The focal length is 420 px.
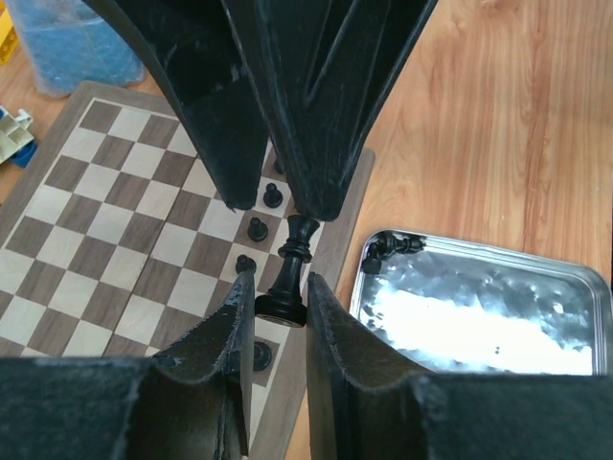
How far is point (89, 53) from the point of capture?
370mm

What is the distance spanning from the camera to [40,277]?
0.31 metres

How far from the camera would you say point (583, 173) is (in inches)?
14.46

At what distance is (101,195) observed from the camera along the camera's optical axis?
1.107 ft

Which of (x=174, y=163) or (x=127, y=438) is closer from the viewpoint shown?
(x=127, y=438)

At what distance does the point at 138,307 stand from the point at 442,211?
0.26m

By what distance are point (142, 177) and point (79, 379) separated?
1.105 ft

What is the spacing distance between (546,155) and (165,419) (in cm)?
41.7

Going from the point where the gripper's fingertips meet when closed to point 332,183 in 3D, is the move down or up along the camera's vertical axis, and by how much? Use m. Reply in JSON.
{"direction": "up", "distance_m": 0.033}

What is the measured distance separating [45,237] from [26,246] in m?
0.02

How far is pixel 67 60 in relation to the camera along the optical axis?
14.60 inches

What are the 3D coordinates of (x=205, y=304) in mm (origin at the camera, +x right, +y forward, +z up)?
(-75, 301, -55)

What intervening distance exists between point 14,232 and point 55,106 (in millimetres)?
148

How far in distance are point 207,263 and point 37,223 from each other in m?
0.15

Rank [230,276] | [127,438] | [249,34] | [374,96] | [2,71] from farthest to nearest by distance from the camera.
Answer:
[2,71] → [230,276] → [374,96] → [249,34] → [127,438]

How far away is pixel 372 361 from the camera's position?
7.1cm

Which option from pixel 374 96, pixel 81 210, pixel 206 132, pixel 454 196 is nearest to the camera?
pixel 374 96

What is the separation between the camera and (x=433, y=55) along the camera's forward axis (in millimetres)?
421

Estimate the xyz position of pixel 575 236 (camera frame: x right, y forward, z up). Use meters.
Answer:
(0.219, 0.346, -0.005)

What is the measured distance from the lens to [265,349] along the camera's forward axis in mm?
82

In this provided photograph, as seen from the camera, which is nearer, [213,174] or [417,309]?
[213,174]

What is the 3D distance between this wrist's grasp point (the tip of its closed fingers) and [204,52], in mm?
94

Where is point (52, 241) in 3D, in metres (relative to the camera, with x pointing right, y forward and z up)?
(-0.205, 0.322, -0.010)

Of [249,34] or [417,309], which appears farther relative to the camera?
[417,309]

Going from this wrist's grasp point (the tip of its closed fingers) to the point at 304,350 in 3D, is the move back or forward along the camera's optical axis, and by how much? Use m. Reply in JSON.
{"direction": "back", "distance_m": 0.067}

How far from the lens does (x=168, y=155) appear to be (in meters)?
0.35

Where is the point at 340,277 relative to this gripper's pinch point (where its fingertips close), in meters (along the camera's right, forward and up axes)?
(0.035, 0.183, -0.019)
